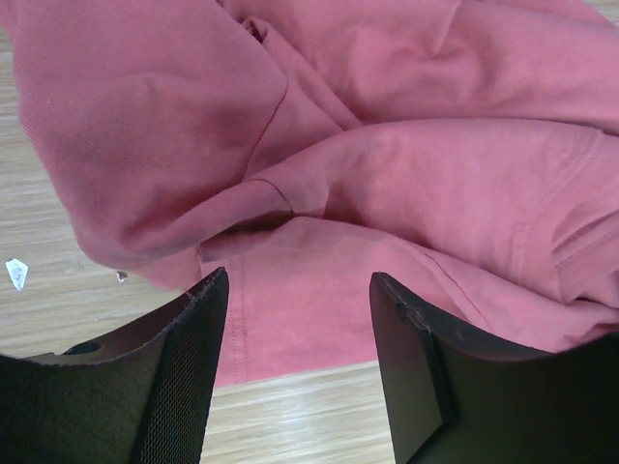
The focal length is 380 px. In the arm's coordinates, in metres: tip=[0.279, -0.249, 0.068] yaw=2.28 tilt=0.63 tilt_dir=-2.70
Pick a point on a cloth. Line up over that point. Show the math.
Cloth: at (304, 145)
Where the gripper would land: (289, 254)
Gap right in the picture: about 0.005 m
Gap up in the picture: about 0.051 m
Picture right, in the arm's axes = (cos(yaw), sin(yaw)) = (cos(2.28), sin(2.28)) = (-0.651, 0.759)
Picture up, in the arm's axes = (-sin(yaw), cos(yaw)) = (-0.759, -0.651)
Move = gap right * picture right + gap up * picture up = 0.005 * (-0.651, 0.759) + 0.051 * (-0.759, -0.651) = (-0.042, -0.029) m
Target = tip + move = (0.279, -0.249) + (-0.042, -0.029) = (0.237, -0.278) m
Length of the move = sqrt((-0.042)^2 + (-0.029)^2) = 0.051 m
Lined up already (within 0.02 m)? 0.051 >= 0.02, so no
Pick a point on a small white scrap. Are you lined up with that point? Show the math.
Small white scrap: at (17, 270)
Where the gripper would land: (289, 254)
Gap right in the picture: about -0.129 m
Gap up in the picture: about -0.008 m
Picture right, in the arm's axes = (cos(yaw), sin(yaw)) = (cos(2.28), sin(2.28)) = (-0.651, 0.759)
Picture up, in the arm's axes = (-sin(yaw), cos(yaw)) = (-0.759, -0.651)
Move = gap right * picture right + gap up * picture up = -0.129 * (-0.651, 0.759) + (-0.008) * (-0.759, -0.651) = (0.090, -0.093) m
Target = tip + move = (0.279, -0.249) + (0.090, -0.093) = (0.369, -0.342) m
Length of the move = sqrt(0.090^2 + (-0.093)^2) = 0.129 m
Lined up (within 0.02 m)? 0.129 >= 0.02, so no
